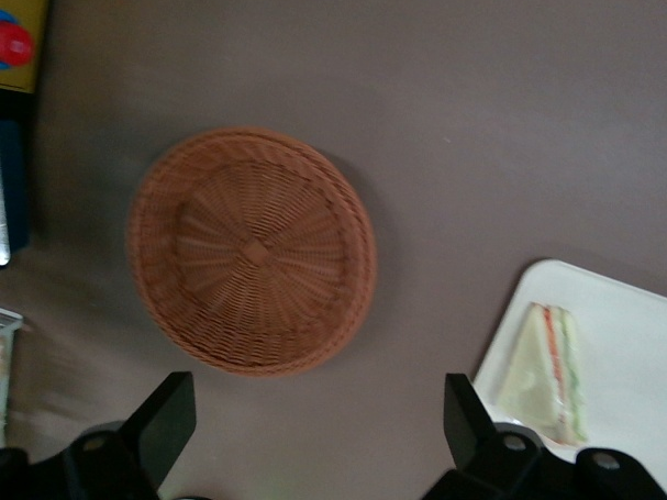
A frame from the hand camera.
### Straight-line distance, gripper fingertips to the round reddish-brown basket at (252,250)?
373 mm

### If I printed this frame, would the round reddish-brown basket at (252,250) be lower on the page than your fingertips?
no

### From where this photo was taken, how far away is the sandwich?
459 mm

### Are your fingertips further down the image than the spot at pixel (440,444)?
no

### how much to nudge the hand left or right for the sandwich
225 mm to the right

